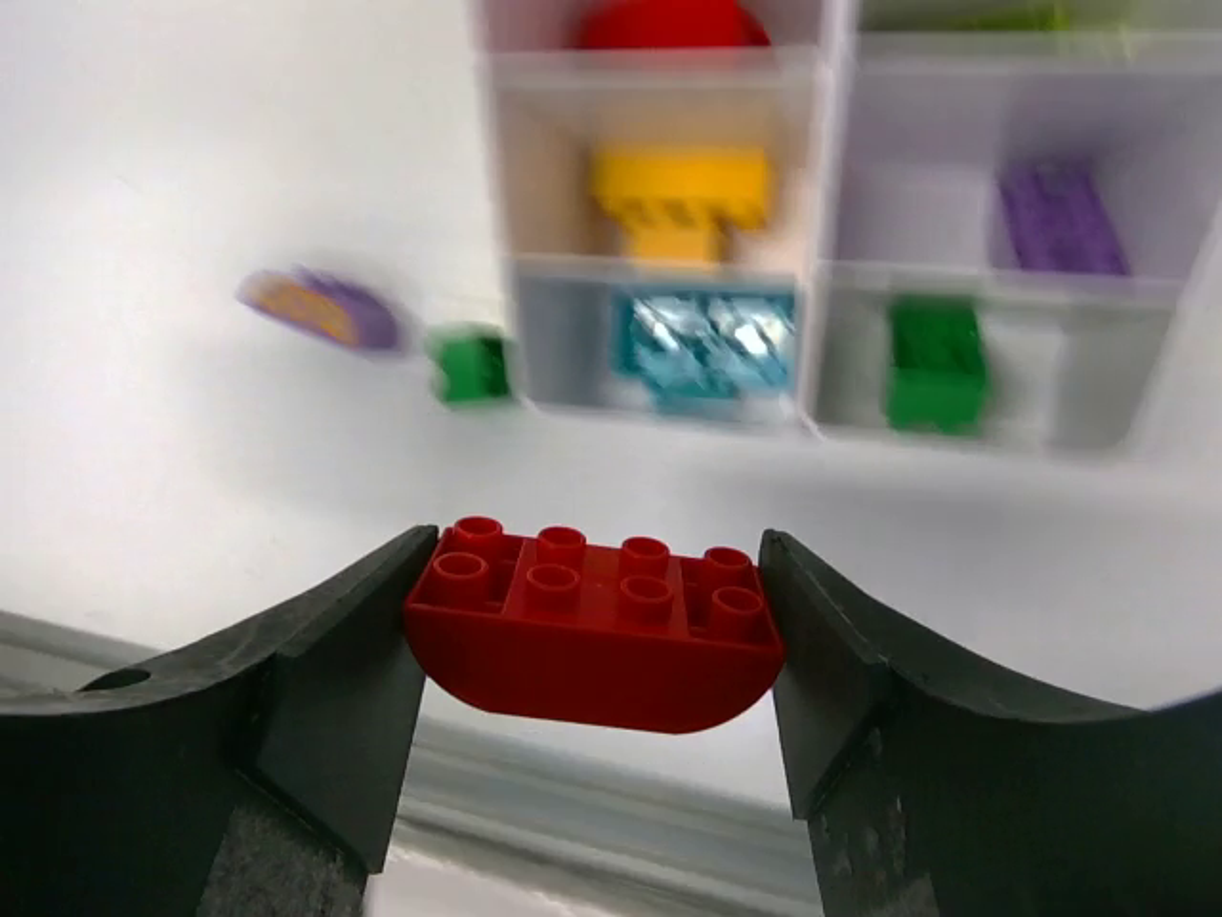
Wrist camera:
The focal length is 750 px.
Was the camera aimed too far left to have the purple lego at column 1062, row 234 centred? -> Yes.
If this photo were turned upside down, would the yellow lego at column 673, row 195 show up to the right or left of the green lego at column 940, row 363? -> Right.
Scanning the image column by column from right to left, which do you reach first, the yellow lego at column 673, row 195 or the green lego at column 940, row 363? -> The green lego.
